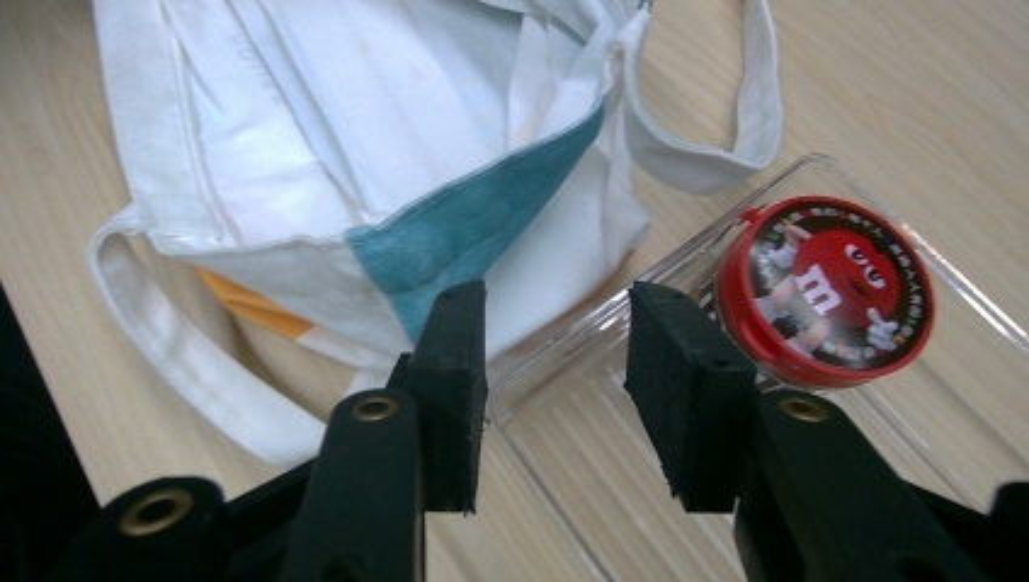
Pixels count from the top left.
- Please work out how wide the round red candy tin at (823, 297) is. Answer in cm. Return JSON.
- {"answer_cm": 6.7}
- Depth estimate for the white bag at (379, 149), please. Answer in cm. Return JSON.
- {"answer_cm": 27.4}
